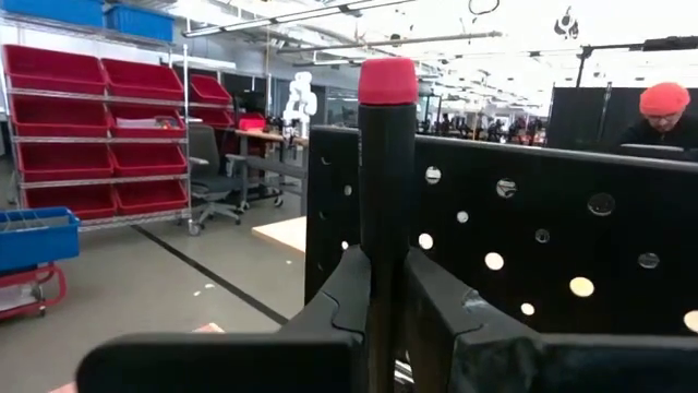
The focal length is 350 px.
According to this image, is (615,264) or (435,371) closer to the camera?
(435,371)

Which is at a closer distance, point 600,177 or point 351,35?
point 600,177

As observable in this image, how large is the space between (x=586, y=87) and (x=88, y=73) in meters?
4.428

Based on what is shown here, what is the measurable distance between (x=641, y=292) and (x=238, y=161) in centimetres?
397.1

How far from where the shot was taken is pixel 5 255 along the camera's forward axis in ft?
5.921

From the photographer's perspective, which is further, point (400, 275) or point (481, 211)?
point (481, 211)

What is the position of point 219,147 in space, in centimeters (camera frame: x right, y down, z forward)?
(-143.4, -55.7, 385.3)

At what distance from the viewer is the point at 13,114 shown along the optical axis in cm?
242.8

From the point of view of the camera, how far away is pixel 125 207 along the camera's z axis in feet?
9.785

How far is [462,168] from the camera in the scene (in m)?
0.123

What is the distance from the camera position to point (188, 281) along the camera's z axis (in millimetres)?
2475

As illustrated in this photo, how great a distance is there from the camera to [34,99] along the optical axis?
8.229 ft

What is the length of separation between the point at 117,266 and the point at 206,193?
114.2 cm

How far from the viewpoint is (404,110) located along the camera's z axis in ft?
0.268

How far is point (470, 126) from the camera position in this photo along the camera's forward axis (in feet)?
14.555

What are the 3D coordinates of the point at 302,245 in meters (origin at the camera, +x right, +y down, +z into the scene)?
(-0.161, 0.157, 1.193)

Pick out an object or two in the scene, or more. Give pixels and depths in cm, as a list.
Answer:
- black perforated peg board (524, 251): 11.7 cm

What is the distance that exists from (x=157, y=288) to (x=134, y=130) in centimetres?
143.2
